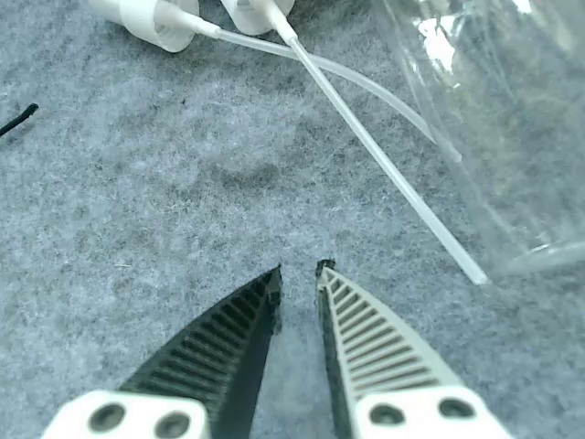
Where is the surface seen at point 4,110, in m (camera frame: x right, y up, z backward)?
(-0.123, 0.047, -0.177)

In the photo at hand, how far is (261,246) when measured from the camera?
0.143 metres

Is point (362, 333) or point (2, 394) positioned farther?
point (2, 394)

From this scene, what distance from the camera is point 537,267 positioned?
121mm

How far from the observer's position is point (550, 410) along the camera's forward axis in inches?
4.67

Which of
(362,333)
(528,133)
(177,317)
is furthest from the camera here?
(177,317)

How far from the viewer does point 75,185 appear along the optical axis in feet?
0.541

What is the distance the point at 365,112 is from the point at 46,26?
14.0 centimetres

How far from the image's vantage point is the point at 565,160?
12.0 centimetres

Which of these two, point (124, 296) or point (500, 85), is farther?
point (124, 296)

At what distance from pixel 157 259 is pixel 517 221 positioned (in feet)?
0.398

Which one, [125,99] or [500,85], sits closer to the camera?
[500,85]

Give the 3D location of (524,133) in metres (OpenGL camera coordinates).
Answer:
(0.069, 0.025, -0.123)

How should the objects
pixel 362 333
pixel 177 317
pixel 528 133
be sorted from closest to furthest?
pixel 362 333
pixel 528 133
pixel 177 317

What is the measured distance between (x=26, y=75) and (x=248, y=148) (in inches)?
4.22

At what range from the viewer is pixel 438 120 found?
0.424 ft

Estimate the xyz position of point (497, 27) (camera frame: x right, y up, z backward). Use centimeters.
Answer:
(6.3, 5.8, -12.6)

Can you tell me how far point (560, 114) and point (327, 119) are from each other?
69 mm

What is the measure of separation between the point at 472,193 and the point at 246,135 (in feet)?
0.252

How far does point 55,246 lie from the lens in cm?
16.6

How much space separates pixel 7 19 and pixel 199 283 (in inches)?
5.76

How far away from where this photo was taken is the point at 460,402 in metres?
0.078

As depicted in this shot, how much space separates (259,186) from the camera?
0.472ft
